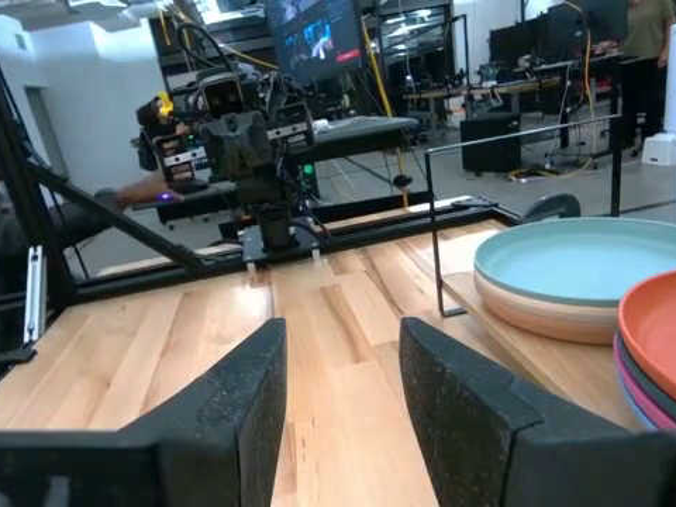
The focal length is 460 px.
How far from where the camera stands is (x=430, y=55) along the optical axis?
4400 mm

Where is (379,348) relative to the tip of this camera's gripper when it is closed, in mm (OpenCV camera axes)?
(38, 76, 349)

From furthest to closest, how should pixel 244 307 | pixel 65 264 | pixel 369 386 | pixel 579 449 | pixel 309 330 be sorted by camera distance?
pixel 65 264 > pixel 244 307 > pixel 309 330 > pixel 369 386 > pixel 579 449

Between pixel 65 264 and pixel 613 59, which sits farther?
pixel 613 59

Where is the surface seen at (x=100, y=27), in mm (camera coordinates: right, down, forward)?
(-1857, -1768, 3418)

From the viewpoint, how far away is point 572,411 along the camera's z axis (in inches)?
2.56

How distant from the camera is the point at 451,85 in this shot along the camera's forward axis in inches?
173.86

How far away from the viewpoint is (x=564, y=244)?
1.522 feet

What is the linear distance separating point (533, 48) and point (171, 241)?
13.944 feet

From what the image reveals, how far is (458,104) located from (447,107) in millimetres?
108

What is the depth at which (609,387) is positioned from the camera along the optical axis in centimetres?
29.5

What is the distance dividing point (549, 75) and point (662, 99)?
33.57 inches

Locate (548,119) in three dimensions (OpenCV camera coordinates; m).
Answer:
(1.760, -1.131, 3.953)

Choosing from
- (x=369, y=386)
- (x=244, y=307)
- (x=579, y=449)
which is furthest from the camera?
(x=244, y=307)

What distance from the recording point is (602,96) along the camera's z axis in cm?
376.0

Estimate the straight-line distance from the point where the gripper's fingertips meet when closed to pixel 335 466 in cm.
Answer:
24.8

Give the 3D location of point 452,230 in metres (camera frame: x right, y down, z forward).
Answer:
(0.185, -0.038, 0.760)

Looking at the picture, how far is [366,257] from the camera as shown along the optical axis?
703 mm

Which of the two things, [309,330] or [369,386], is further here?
[309,330]

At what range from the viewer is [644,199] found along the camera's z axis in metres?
2.979

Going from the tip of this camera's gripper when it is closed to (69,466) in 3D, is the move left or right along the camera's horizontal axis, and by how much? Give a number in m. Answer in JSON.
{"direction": "left", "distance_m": 0.022}

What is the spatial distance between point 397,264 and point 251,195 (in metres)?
0.243

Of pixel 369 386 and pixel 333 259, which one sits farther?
pixel 333 259

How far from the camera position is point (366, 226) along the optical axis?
2.606ft

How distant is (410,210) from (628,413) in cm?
62.5

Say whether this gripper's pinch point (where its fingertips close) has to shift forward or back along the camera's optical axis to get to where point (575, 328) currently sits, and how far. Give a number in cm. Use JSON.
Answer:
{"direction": "forward", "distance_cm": 22.2}

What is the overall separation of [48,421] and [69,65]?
3942 mm
